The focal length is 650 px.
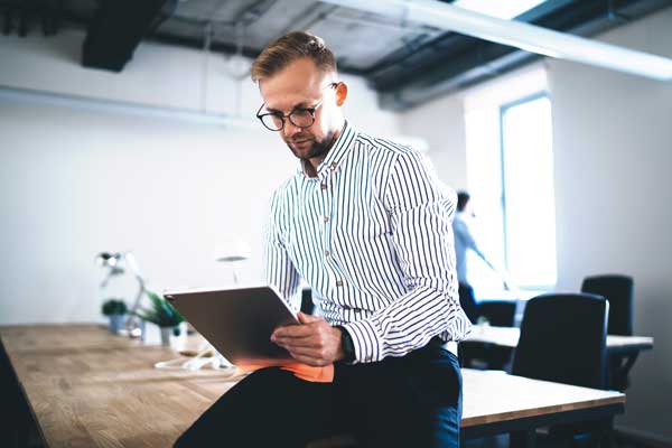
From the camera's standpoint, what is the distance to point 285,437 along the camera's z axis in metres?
1.25

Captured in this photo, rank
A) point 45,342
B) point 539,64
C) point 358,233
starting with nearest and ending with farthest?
point 358,233, point 45,342, point 539,64

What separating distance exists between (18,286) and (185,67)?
8.61 ft

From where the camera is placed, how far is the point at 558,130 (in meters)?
5.60

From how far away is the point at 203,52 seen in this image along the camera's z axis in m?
6.65

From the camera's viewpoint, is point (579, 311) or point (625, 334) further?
point (625, 334)

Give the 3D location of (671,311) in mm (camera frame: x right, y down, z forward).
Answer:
(2374, 622, 4578)

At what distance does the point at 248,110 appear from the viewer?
6844mm

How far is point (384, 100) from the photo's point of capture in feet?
24.7

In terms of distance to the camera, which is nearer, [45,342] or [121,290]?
[45,342]

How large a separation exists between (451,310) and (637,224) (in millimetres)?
4112

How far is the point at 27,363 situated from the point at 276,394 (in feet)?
6.00

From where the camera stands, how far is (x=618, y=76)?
507 centimetres

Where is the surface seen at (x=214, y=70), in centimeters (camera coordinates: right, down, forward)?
(-126, -160, 670)

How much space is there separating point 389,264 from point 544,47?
121 inches

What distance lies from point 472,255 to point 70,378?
4.95 m

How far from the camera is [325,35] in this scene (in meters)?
6.25

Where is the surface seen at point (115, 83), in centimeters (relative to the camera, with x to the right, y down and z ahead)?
(-211, -135, 620)

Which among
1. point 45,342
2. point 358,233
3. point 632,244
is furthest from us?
point 632,244

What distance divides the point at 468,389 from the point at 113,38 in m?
4.59

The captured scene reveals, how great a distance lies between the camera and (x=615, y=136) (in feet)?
16.7

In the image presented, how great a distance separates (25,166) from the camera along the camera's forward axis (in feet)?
19.2

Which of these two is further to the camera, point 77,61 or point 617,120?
point 77,61
